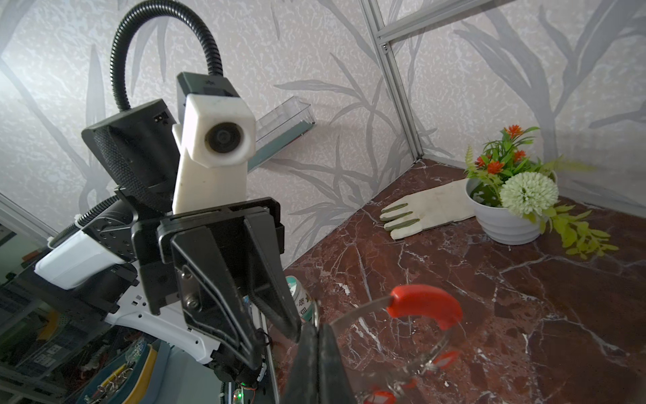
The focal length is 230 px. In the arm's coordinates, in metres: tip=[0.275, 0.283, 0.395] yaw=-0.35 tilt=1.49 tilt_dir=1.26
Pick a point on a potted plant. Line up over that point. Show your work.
Potted plant: at (512, 190)
Where the gripper would land: below the image
Gap right in the image ~ 0.236 m
Gap up in the image ~ 0.250 m
Image right, in the arm's axes = (cos(yaw), sin(yaw)) = (cos(-0.35), sin(-0.35)) = (0.939, -0.343)
Image up, in the arm's axes = (-sin(yaw), cos(yaw)) = (0.343, 0.939)
Move = gap right * image right + gap up * image up = 0.236 * (0.939, -0.343) + 0.250 * (0.343, 0.939) = (0.307, 0.154) m
New position = tip + move = (0.275, 0.283) + (0.307, 0.154) = (0.582, 0.437) m
Distance to move = sqrt(0.307**2 + 0.154**2) = 0.343 m
Lined up to begin with (within 0.02 m)? 0.343 >= 0.02, so no
